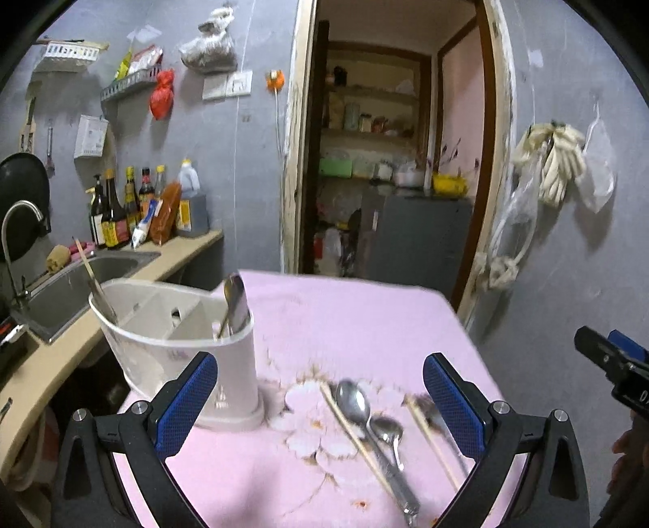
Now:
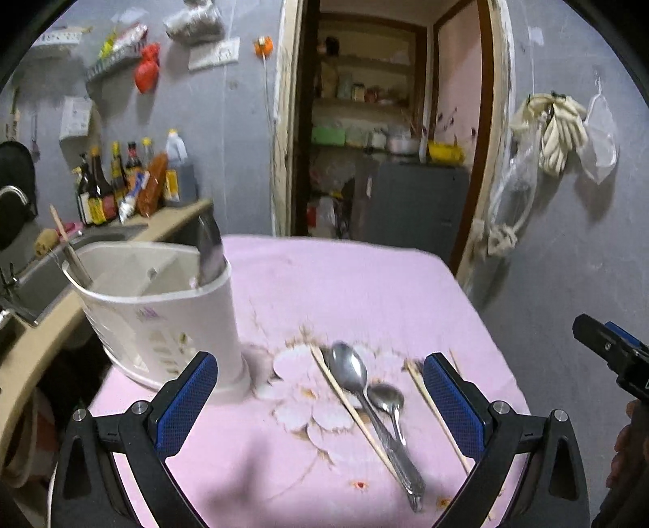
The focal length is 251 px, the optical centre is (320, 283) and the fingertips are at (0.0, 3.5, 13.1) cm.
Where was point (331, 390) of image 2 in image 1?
[337, 422]
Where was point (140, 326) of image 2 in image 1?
[168, 363]
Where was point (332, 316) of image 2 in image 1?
[339, 354]
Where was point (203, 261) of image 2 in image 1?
[231, 313]
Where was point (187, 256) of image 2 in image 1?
[210, 302]
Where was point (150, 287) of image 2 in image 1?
[176, 329]
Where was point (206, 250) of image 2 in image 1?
[233, 303]
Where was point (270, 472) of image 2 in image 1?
[281, 492]
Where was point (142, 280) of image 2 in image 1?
[167, 320]
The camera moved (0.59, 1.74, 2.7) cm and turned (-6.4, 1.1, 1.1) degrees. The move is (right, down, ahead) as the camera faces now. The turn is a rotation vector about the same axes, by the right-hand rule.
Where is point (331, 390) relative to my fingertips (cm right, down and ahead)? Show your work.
In image 1: (337, 422)
Lens distortion: too large to triangulate
Depth by eye: about 22.3 cm
Right of the camera: about 1.0 cm
Down from the camera: about 10.2 cm
From the fingertips = (right, down, depth) - fingertips = (1.0, 10.2, 22.3) - (0.0, 3.5, 13.1) = (1.0, 6.7, 9.2) cm
Would the fingertips close on that exact spot? no
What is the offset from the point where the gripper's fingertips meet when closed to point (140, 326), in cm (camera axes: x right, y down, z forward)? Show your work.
In image 1: (168, 363)
Lens distortion: too large to triangulate
Depth by eye: about 14.1 cm
Right of the camera: about -12.7 cm
Down from the camera: about 3.0 cm
From the fingertips = (right, down, depth) - fingertips = (-12.7, 3.0, 14.1) - (0.0, 3.5, 13.1) = (-12.7, -0.5, 1.0) cm
Would the fingertips close on that exact spot? no
